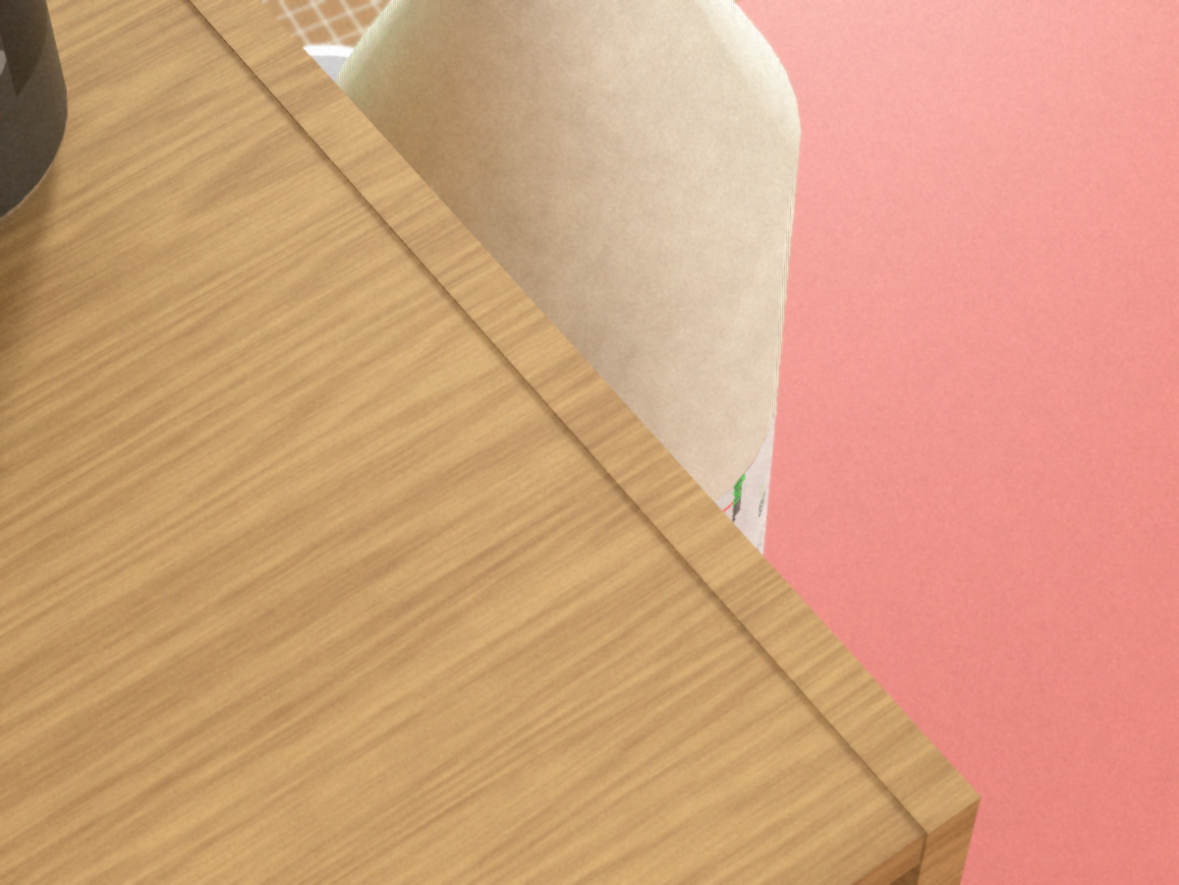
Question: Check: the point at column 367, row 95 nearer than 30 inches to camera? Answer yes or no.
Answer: Yes

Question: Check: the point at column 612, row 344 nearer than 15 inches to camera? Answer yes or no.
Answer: No

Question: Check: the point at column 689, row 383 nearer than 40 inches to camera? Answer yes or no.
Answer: Yes

